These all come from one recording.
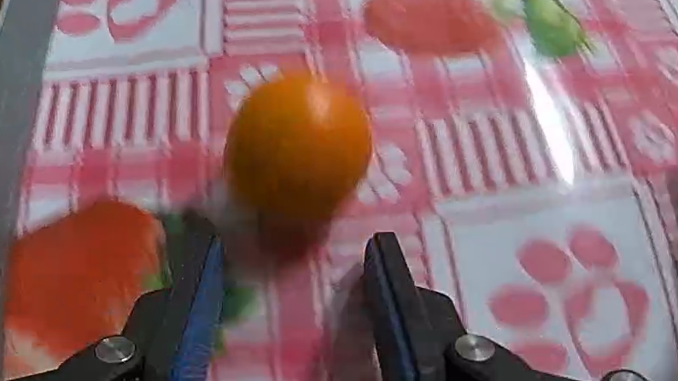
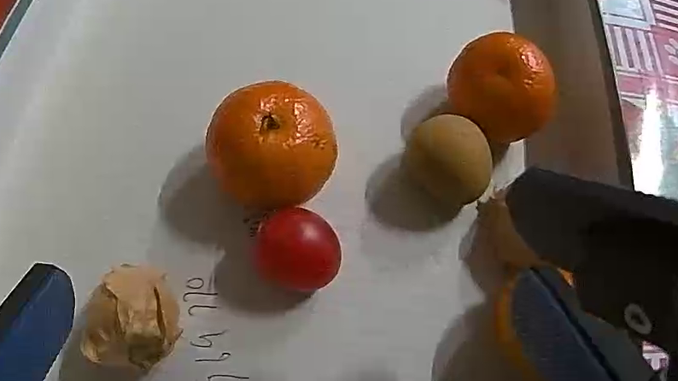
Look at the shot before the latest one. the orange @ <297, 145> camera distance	0.111 m
